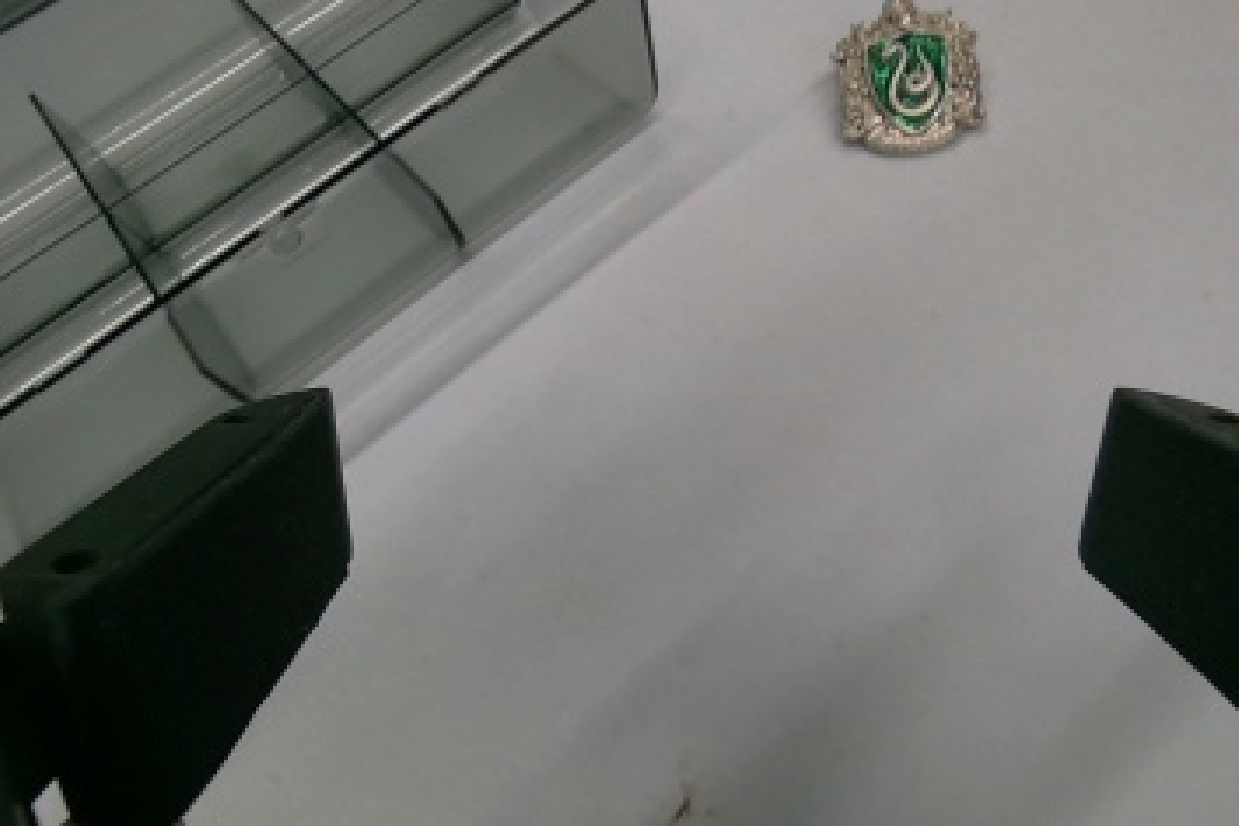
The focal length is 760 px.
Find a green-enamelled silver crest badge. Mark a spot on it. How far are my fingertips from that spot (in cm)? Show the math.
Where the fingertips would meet: at (723, 456), depth ≈ 11.4 cm
Green-enamelled silver crest badge: at (908, 61), depth ≈ 18.1 cm
Forward = object depth − fingertip depth = 18.1 − 11.4 = 6.7 cm
Right of the fingertips ≈ 5.0 cm
Down from the fingertips ≈ -9.0 cm
Total distance = √(forward² + right² + down²) = √(6.7² + 5.0² + (-9.0)²) = 12.3 cm
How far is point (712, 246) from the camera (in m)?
0.178
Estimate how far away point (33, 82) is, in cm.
20.7
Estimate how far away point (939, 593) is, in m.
0.138
